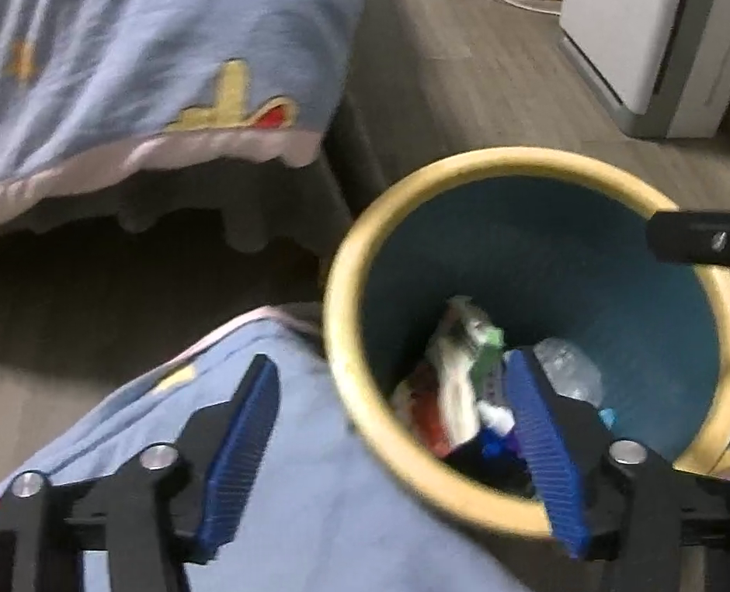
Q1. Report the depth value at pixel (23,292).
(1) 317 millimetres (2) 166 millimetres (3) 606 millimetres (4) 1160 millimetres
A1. 3

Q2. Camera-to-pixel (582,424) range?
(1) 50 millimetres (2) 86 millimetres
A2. 2

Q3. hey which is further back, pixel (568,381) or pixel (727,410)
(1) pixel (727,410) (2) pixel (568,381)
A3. 2

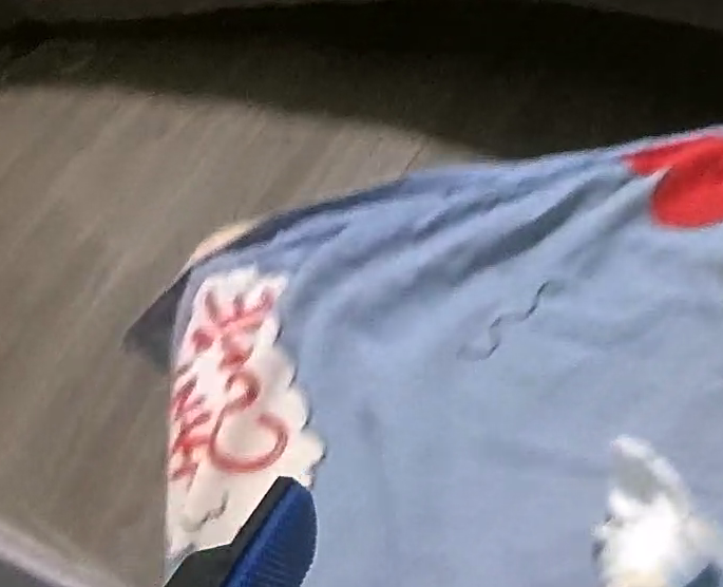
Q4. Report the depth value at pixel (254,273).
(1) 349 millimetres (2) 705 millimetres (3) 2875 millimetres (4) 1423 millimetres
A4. 1

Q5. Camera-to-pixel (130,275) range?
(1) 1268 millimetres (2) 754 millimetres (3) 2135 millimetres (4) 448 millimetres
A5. 2

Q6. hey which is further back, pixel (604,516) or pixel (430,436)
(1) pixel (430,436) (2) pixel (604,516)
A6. 1

